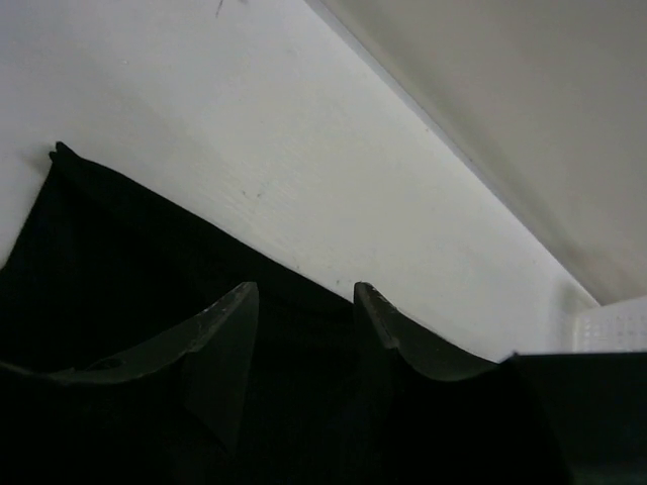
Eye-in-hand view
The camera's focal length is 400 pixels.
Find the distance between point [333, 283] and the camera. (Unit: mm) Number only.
309

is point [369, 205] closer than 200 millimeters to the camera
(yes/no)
no

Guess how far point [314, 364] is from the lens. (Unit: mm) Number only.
287

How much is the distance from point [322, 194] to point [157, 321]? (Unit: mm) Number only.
155

